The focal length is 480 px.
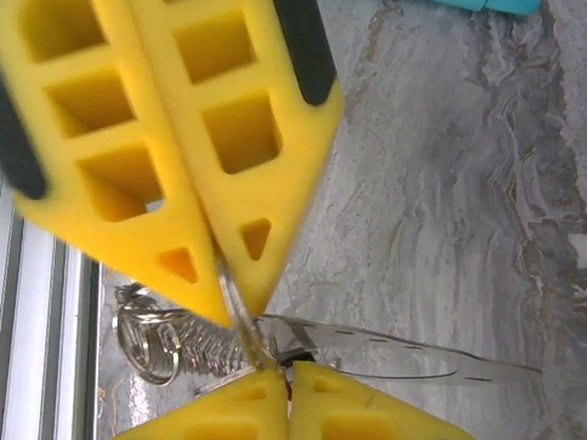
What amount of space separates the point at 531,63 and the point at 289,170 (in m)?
0.33

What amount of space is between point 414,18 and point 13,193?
1.123 ft

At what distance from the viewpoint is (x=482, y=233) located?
11.36 inches

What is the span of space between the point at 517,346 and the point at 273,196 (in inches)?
9.53

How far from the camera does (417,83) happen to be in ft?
1.08

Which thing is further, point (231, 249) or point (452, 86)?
point (452, 86)

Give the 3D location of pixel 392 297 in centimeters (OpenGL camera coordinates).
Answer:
(5.7, -4.5, -27.6)

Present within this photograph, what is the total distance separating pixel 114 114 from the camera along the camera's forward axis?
7.4cm

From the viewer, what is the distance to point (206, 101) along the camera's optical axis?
0.223ft

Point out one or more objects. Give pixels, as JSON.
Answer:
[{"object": "keys", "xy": [298, 356]}]

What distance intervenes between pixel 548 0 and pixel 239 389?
388mm

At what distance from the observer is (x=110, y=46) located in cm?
6.5

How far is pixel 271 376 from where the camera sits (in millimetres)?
86

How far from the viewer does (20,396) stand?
0.863ft

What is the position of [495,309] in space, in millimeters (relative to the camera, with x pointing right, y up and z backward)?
(115, -51, -272)

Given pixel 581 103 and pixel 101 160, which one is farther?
pixel 581 103

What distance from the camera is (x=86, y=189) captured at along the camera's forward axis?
68 mm

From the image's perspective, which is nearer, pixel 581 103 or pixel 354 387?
pixel 354 387
